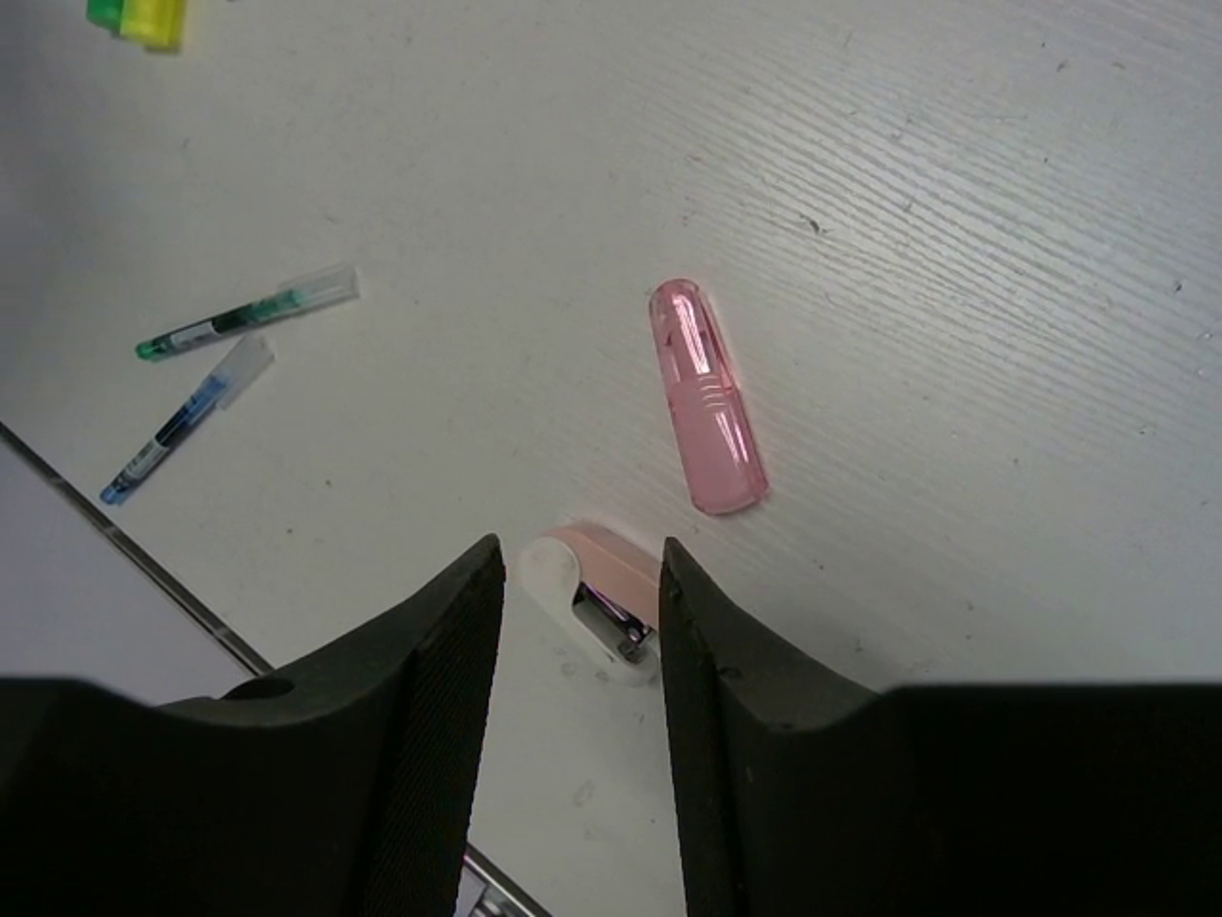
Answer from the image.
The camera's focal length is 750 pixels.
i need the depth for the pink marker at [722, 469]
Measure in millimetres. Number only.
261
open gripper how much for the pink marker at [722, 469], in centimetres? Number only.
2.4
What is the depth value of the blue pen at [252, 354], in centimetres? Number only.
35.5
